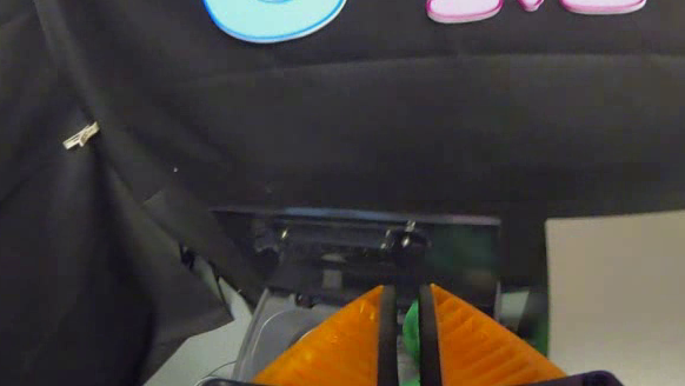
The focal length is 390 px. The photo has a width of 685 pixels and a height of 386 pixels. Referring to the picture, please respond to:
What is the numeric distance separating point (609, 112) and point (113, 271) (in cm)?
133.9

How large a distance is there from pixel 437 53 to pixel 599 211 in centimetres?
56.3

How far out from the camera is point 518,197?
2.472 ft

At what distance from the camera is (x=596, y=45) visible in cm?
47.2

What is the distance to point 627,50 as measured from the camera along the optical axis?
456 millimetres

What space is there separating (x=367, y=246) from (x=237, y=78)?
46.4 cm

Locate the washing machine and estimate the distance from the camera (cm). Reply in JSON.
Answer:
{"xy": [285, 333], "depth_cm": 60.4}

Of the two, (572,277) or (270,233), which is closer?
(572,277)

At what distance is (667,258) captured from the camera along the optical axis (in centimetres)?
24.2

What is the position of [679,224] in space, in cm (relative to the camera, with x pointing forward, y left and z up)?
(26.0, -30.9, -5.2)

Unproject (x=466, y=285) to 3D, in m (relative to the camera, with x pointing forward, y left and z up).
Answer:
(0.457, -0.150, -0.138)

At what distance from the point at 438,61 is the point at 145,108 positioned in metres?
0.663

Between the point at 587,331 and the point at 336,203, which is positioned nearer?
the point at 587,331

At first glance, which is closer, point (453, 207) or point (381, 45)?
point (381, 45)

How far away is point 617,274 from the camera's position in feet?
0.833

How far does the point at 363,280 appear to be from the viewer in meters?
0.501

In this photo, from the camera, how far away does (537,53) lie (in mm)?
516

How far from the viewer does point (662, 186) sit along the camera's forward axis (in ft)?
2.106
